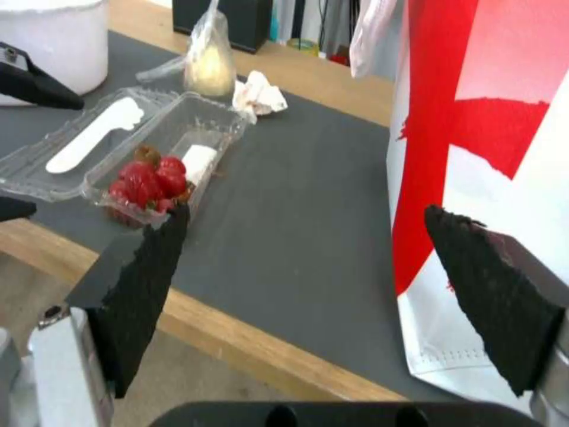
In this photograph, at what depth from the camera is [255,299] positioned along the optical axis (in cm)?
24.8

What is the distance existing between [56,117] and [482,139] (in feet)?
1.474

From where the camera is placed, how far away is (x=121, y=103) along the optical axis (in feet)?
1.250

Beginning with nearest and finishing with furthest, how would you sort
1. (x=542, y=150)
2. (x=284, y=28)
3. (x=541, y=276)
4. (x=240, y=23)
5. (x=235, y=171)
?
(x=541, y=276), (x=542, y=150), (x=235, y=171), (x=240, y=23), (x=284, y=28)

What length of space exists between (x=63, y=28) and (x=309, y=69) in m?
0.463

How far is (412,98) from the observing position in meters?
0.222

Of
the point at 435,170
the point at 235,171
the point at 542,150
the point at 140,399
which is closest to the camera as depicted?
the point at 542,150

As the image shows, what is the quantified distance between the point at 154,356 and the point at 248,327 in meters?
0.945

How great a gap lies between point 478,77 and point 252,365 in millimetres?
208

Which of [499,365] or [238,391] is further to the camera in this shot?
[238,391]

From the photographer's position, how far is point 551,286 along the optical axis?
0.075 metres

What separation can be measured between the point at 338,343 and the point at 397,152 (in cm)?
13.4

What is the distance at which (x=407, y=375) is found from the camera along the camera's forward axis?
0.228 metres

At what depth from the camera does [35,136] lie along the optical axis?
327 mm

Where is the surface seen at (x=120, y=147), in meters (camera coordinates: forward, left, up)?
(0.293, 0.168, 0.050)

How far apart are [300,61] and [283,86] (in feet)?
0.501

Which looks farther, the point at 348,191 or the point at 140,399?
the point at 140,399

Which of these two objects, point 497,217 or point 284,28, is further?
point 284,28

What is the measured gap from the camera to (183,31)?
680 millimetres

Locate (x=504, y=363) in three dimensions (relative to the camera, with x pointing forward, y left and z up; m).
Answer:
(0.083, -0.065, -0.033)

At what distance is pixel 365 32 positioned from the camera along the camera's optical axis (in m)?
0.225

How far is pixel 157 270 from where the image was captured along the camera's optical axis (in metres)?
0.095

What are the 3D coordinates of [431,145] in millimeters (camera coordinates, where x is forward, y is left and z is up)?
(198, -102, 35)
